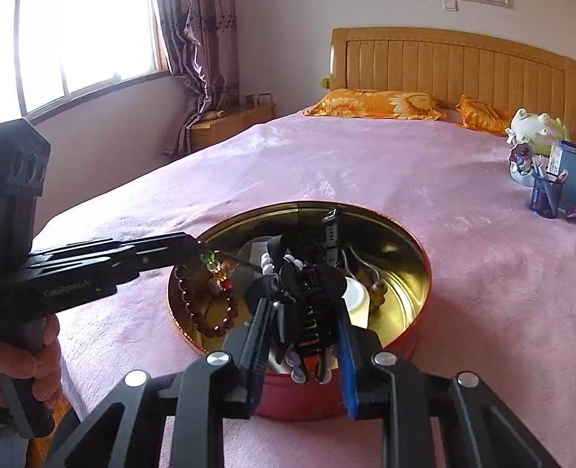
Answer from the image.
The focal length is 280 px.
> The point at column 291, row 273 is how far from the camera?
5.3 inches
> closer one? the point at column 357, row 65 / the point at column 268, row 386
the point at column 268, row 386
> i need the depth for the point at column 122, row 40
58.2 inches
> I need to know if the point at column 128, row 188 is closer than 62 inches to the camera. Reply YES or NO.
YES
> Distance, the point at column 357, row 65 to the point at column 128, row 188?
66.0 inches
> Find the real distance, not the image one, between the point at column 122, row 40 and the point at column 312, row 38.
60.7 inches
> which of the point at column 312, row 38 and the point at column 199, row 190 does the camera see from farther away
the point at column 312, row 38
